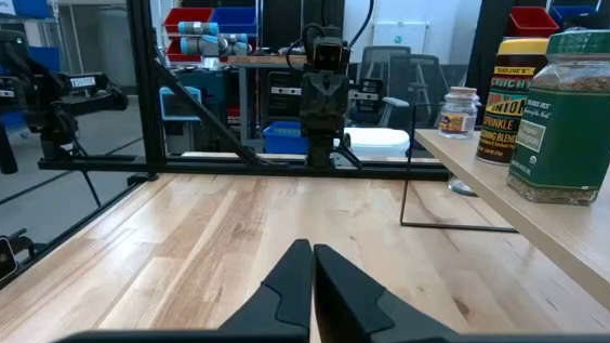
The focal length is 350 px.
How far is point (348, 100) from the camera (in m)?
0.583
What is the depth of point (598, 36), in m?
0.201
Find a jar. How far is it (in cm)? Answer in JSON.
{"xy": [572, 123], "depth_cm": 21.7}
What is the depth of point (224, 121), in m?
2.714
